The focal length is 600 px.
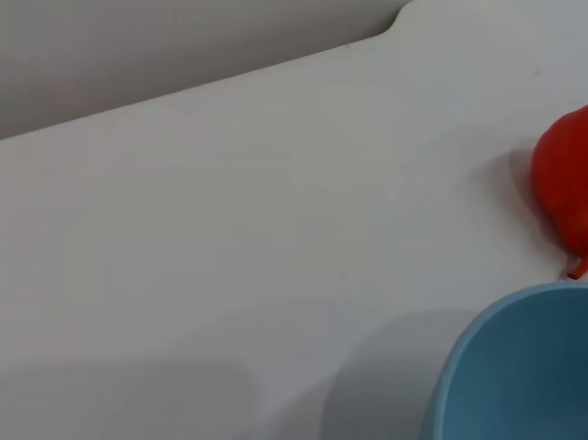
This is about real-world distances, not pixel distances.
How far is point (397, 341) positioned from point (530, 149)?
173 millimetres

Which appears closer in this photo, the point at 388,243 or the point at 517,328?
the point at 517,328

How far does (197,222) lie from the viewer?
0.926 ft

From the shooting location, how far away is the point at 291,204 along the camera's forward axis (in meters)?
0.302

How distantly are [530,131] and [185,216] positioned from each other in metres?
0.230

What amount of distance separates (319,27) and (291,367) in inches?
9.75

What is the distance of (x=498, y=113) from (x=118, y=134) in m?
0.235

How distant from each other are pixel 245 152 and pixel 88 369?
0.457ft

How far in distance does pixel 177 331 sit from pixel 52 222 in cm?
7.7

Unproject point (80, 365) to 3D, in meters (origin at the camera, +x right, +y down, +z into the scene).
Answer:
(-0.082, 0.056, 0.228)

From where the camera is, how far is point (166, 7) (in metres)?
0.317

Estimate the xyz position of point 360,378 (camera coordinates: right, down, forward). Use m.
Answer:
(0.028, 0.067, 0.251)

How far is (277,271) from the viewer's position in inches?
10.82

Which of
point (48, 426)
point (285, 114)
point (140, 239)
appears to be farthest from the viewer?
point (285, 114)

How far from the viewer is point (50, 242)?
25.9cm

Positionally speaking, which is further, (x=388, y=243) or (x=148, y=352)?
(x=388, y=243)

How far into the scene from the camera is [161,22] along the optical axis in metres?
0.322

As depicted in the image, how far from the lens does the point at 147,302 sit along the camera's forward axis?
0.251m

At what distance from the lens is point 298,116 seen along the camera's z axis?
1.132ft

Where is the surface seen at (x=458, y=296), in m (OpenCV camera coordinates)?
(0.079, 0.037, 0.289)

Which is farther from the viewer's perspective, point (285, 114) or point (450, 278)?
point (285, 114)

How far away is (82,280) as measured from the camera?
0.251 m

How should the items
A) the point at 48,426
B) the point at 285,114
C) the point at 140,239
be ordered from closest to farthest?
1. the point at 48,426
2. the point at 140,239
3. the point at 285,114
